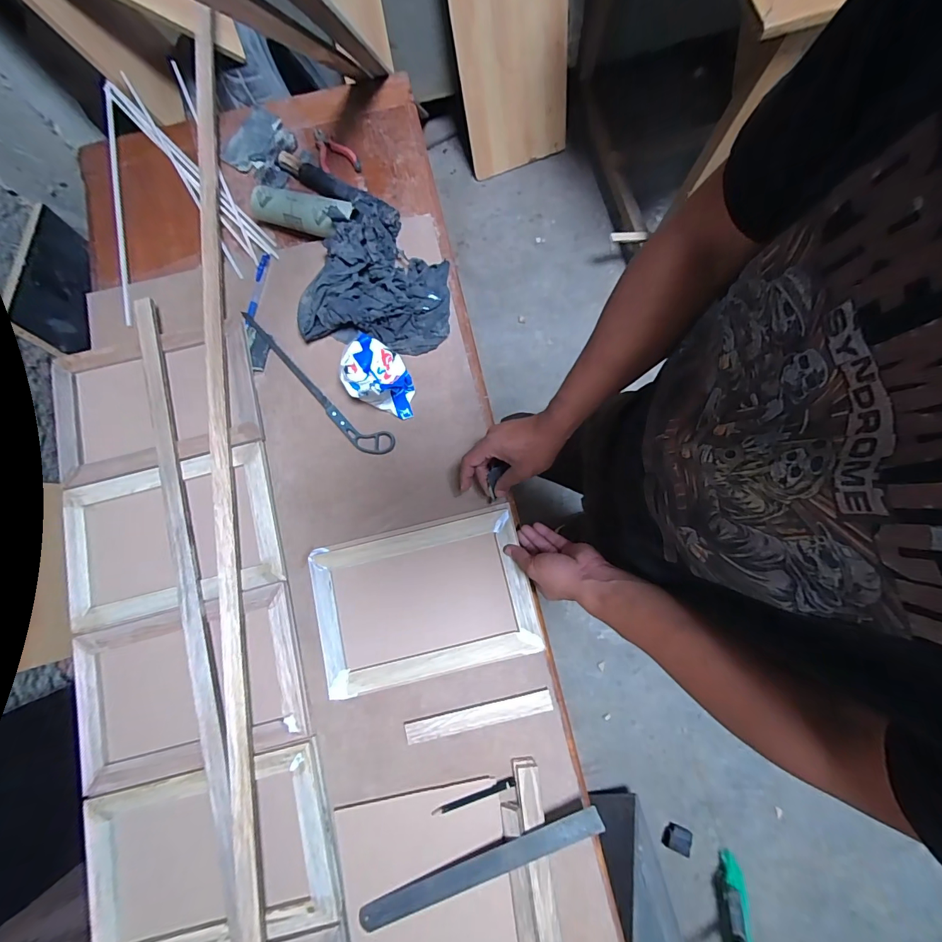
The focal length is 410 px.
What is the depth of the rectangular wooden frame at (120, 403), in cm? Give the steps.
Opposite edges: (57, 430), (252, 379)
True size parallel to the image plane ≈ 30.9 cm
Size in the image = √((252 - 57)² + (430 - 379)²) = 202 px
Depth = focal length × true size / size in the image = 410 × 30.9 / 202 = 62.7 cm
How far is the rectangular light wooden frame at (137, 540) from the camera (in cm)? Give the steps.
Opposite edges: (66, 567), (274, 514)
True size parallel to the image plane ≈ 31.0 cm
Size in the image = √((274 - 66)² + (567 - 514)²) = 215 px
Depth = focal length × true size / size in the image = 410 × 31.0 / 215 = 59.1 cm
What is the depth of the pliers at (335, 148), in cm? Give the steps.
Opposite edges: (315, 142), (361, 170)
True size parallel to the image plane ≈ 9.5 cm
Size in the image = √((361 - 315)² + (170 - 142)²) = 54 px
Depth = focal length × true size / size in the image = 410 × 9.5 / 54 = 72.1 cm
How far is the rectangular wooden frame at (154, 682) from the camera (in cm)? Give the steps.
Opposite edges: (78, 719), (298, 658)
True size parallel to the image plane ≈ 31.0 cm
Size in the image = √((298 - 78)² + (719 - 658)²) = 228 px
Depth = focal length × true size / size in the image = 410 × 31.0 / 228 = 55.7 cm
